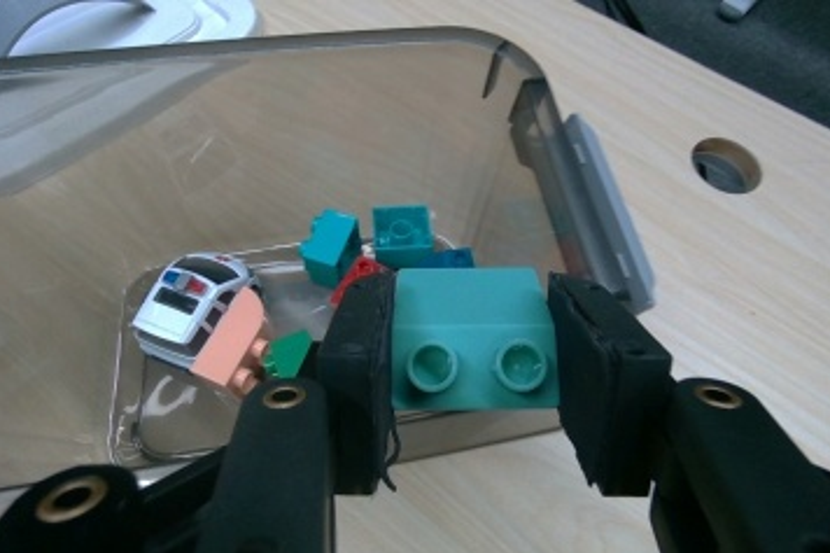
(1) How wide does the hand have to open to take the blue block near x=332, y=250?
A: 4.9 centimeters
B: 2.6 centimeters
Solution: B
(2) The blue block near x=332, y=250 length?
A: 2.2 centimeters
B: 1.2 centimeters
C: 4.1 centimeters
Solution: C
